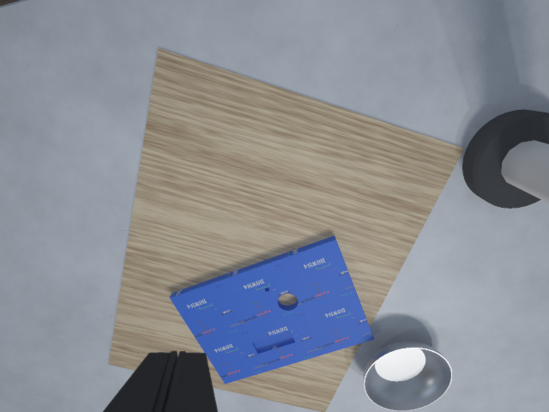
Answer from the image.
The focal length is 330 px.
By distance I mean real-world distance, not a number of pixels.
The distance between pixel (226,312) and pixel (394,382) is 9.4 in.
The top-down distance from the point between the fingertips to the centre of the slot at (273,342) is 8.4 in.
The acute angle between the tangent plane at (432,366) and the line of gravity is 53 deg.
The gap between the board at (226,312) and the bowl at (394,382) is 0.5 in.
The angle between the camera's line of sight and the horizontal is 68 deg.
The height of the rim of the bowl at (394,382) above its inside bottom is 1.0 in.
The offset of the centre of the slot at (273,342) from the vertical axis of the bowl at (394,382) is 6.4 in.
